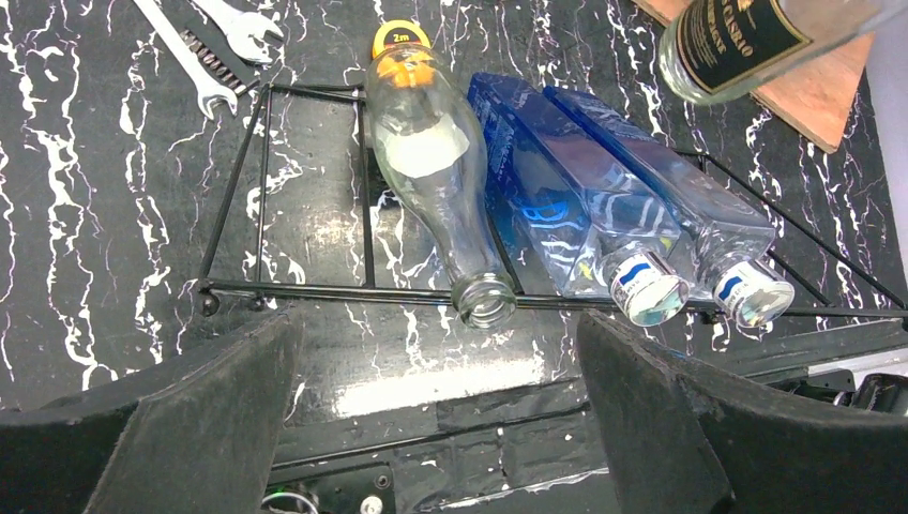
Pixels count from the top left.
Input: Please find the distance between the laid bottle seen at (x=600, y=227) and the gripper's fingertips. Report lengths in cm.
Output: roughly 13.4 centimetres
